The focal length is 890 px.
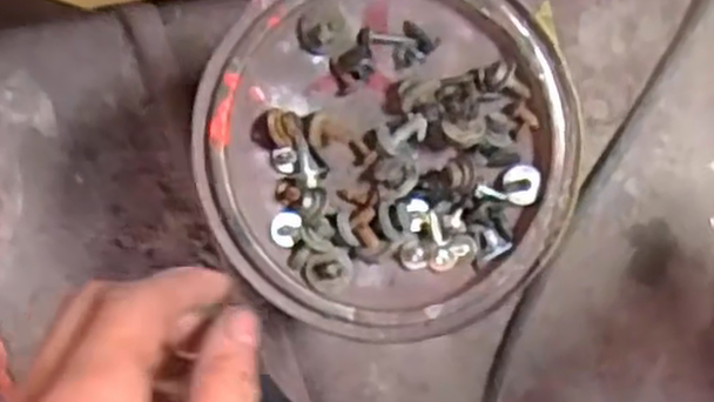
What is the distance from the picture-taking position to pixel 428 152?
0.392 metres

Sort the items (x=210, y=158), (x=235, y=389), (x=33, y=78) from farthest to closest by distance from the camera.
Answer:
(x=33, y=78)
(x=210, y=158)
(x=235, y=389)

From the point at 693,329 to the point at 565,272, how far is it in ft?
0.319

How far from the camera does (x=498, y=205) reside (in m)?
0.389

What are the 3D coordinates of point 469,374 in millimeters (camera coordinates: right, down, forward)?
(74, 114, 575)

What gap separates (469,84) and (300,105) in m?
0.074

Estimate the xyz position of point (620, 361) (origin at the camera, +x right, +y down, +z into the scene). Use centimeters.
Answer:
(17.6, 10.7, 58.2)

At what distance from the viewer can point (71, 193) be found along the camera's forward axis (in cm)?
56.3

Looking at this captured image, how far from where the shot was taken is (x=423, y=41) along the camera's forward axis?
0.383 m

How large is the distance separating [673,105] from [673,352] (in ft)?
0.537

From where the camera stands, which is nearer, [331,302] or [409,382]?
[331,302]

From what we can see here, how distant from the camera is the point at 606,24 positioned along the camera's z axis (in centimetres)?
57.5

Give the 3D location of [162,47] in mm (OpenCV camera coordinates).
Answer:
(-117, -92, 543)

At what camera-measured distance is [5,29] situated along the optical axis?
0.550 meters

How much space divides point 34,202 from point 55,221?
1.7cm

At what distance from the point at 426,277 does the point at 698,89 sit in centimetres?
28.8

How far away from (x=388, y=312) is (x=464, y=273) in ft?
0.125

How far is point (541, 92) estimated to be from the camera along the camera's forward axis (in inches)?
15.16

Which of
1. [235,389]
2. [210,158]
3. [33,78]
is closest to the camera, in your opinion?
[235,389]

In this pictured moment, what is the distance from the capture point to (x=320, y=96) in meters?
0.388

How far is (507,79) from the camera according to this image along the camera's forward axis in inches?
14.94

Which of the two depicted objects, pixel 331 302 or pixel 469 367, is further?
pixel 469 367

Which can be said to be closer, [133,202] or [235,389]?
[235,389]
